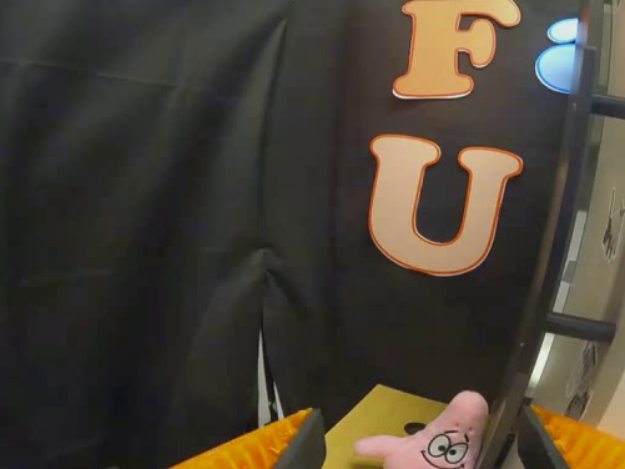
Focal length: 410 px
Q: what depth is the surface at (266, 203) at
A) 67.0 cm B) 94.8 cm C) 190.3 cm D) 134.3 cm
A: B
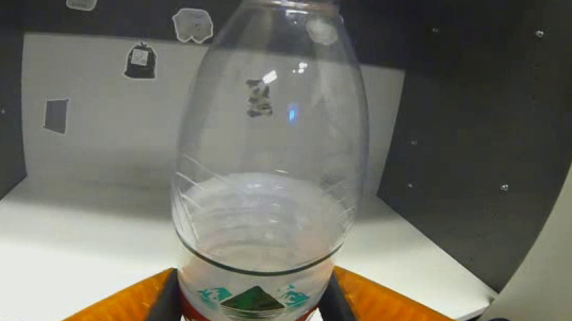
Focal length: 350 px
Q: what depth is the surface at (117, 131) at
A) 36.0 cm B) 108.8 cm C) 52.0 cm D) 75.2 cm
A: A
